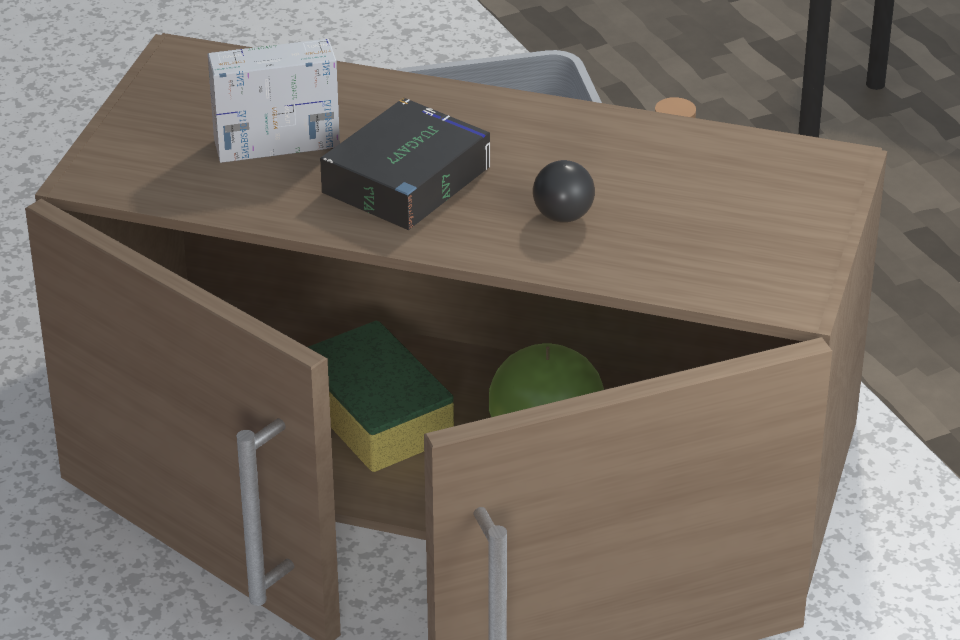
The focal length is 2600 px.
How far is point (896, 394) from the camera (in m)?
3.285
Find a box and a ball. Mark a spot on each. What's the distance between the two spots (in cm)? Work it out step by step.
Box: at (274, 100), depth ≈ 169.5 cm
Ball: at (563, 191), depth ≈ 163.5 cm
Gap across the image ≈ 19.7 cm
Depth gap = 169.5 − 163.5 = 6.0 cm
Straight-line distance = √(gap across the image² + depth gap²) = √(19.7² + 6.0²) = 20.6 cm
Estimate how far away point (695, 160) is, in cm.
171.7
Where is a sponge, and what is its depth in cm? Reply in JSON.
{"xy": [382, 396], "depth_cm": 181.8}
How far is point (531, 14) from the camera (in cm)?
401.6
